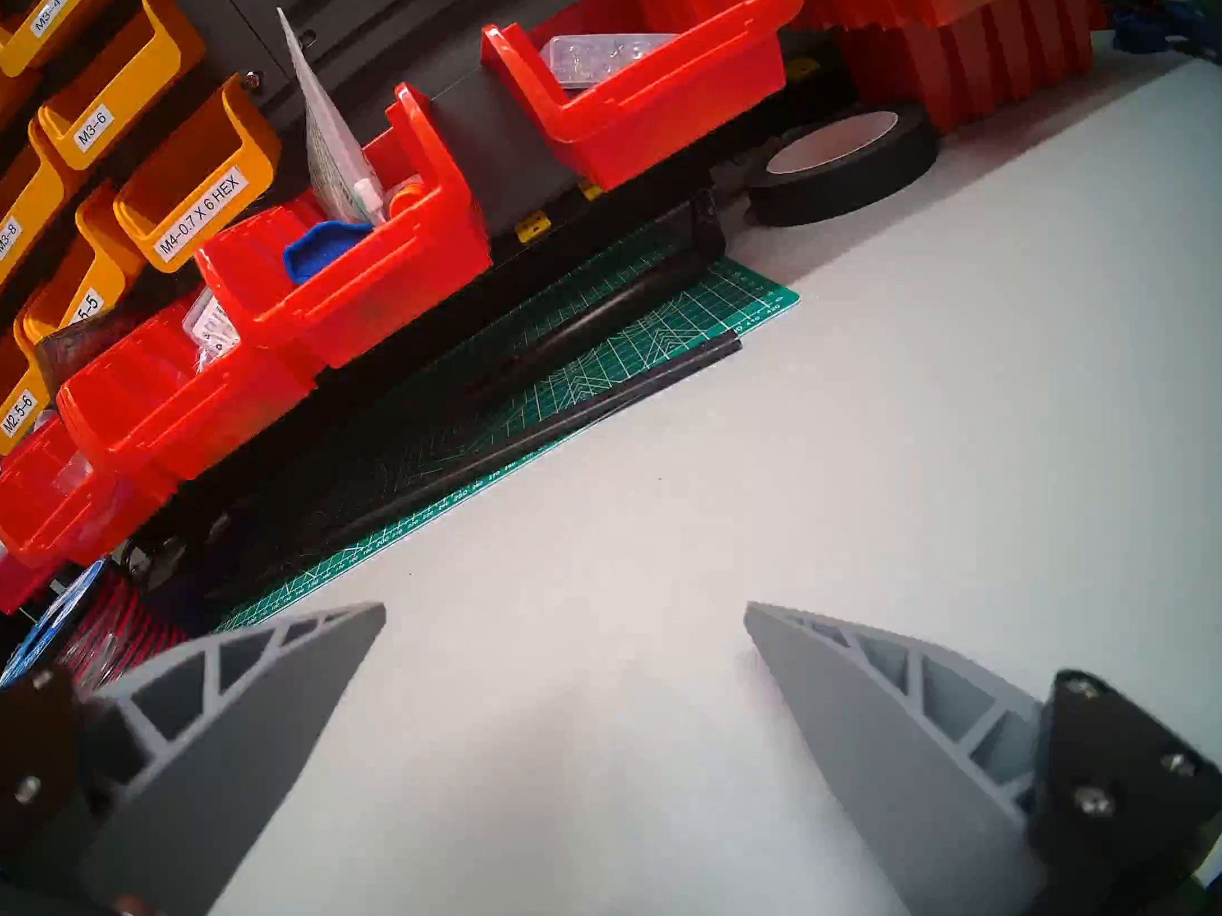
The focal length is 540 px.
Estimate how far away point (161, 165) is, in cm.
28.7
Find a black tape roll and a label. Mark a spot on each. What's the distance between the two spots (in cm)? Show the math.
Black tape roll: pixel (855, 159), depth ≈ 25.5 cm
Label: pixel (231, 182), depth ≈ 25.7 cm
Offset across the image ≈ 32.2 cm
Depth offset = 25.7 − 25.5 = 0.2 cm
Distance = √(offset across the image² + depth offset²) = √(32.2² + 0.2²) = 32.2 cm
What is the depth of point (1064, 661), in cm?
8.8
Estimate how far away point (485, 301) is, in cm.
46.0
